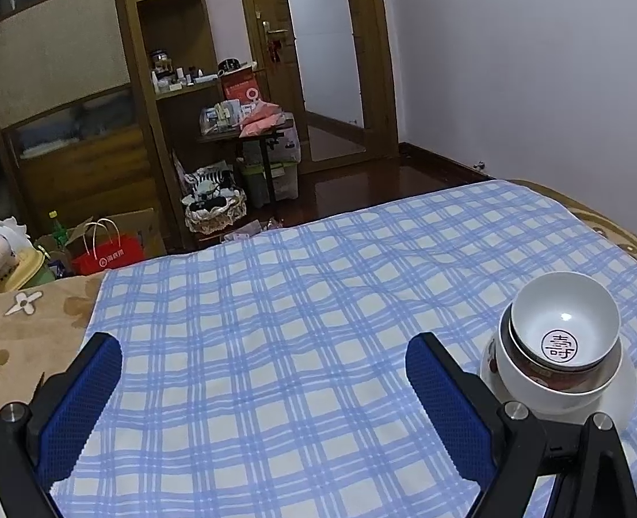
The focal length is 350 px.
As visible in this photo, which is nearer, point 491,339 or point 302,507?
point 302,507

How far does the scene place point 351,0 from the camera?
179.3cm

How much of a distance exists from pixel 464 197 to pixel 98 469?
724mm

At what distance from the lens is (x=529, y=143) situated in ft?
4.504

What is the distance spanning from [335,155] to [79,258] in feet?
5.718

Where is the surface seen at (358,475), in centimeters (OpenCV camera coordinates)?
(4.0, 18.3, 26.0)

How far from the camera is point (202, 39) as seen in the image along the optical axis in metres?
1.351

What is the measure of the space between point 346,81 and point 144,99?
1.372 m

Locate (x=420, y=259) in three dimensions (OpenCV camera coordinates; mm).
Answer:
(149, 2, 506)

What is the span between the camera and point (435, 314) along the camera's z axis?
409mm

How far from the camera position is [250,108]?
1357mm

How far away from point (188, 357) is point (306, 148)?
194.3 cm

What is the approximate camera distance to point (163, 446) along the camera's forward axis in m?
0.289

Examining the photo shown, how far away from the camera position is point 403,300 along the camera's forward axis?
0.436 metres

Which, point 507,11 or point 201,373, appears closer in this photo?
point 201,373

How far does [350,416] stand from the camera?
31.3cm

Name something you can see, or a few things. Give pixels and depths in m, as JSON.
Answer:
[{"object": "door", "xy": [316, 34], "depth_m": 1.888}]

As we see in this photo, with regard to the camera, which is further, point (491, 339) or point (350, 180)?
point (350, 180)
